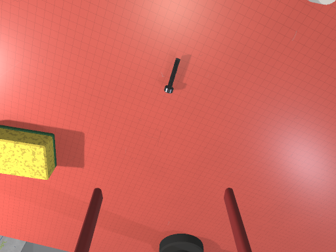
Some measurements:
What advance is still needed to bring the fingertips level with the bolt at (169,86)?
around 189 millimeters

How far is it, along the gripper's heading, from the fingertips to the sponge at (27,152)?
around 169 millimeters

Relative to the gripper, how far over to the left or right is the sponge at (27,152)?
left 187 millimeters

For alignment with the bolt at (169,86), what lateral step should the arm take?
right 7 millimeters

